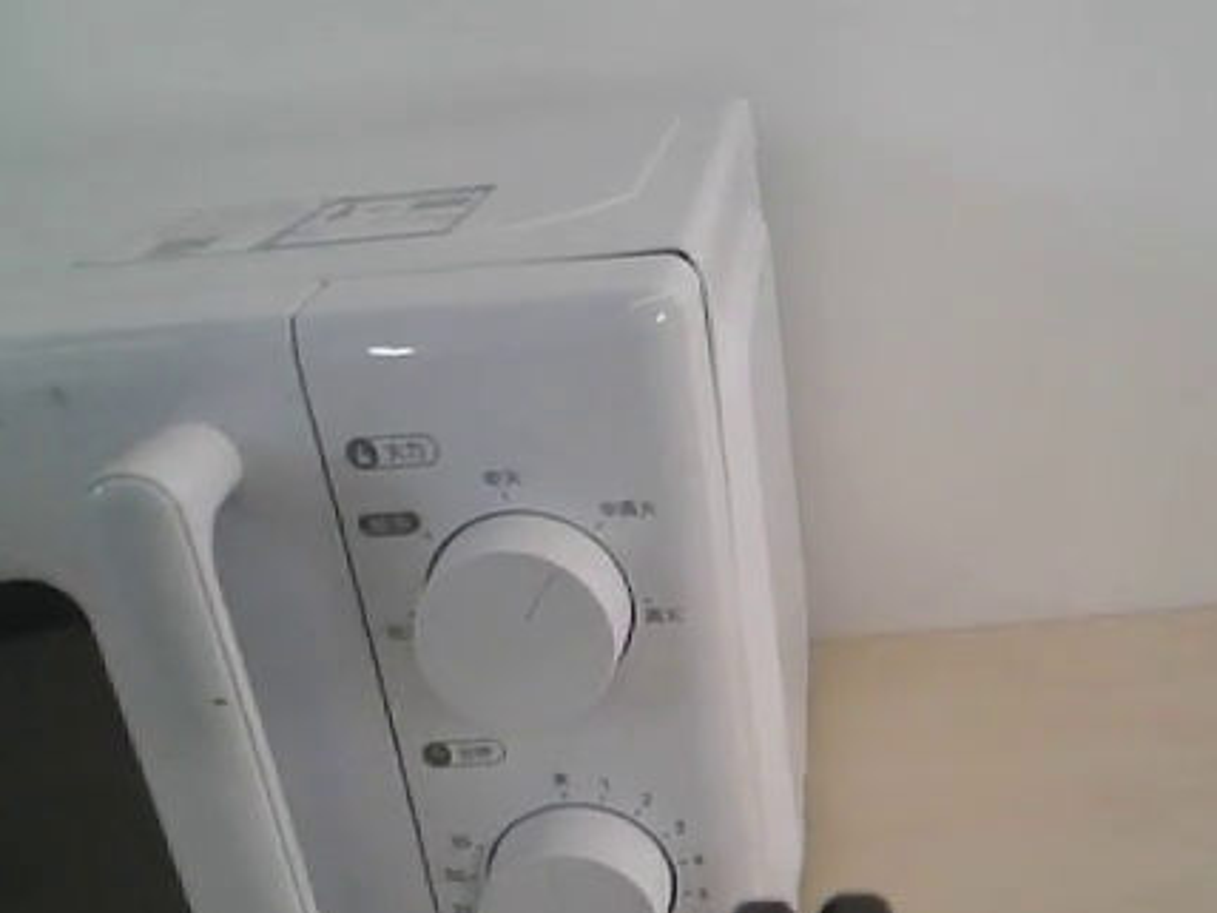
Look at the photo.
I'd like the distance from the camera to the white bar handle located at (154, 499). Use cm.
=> It's roughly 26.1 centimeters from the lens.
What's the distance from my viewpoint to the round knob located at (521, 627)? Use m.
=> Estimated at 0.292 meters.
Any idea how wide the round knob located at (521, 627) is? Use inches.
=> Around 1.6 inches across.
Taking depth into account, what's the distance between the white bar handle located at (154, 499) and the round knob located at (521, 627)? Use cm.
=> Roughly 7.2 centimeters.
